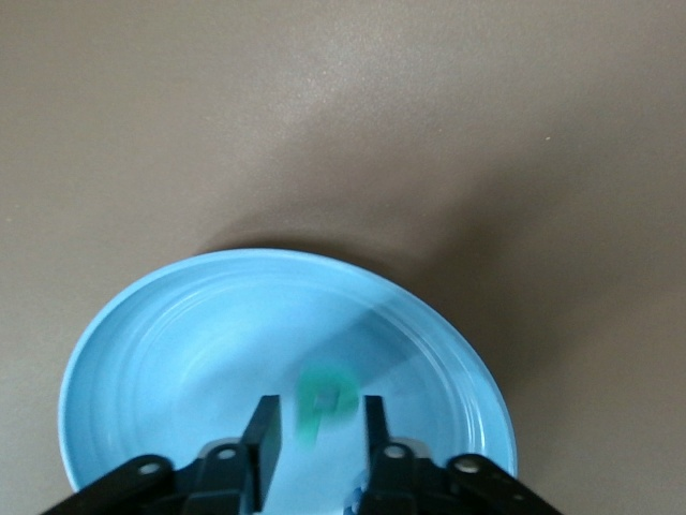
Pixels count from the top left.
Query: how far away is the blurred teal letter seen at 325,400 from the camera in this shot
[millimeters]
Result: Somewhere near 184 mm.
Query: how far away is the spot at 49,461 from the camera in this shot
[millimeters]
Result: Somewhere near 219 mm.
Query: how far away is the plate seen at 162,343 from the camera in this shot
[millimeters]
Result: Somewhere near 179 mm.
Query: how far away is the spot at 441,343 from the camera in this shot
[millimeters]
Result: Somewhere near 159 mm.
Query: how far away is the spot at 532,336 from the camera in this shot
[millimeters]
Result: Somewhere near 178 mm.
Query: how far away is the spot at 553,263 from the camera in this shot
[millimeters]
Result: Somewhere near 168 mm.
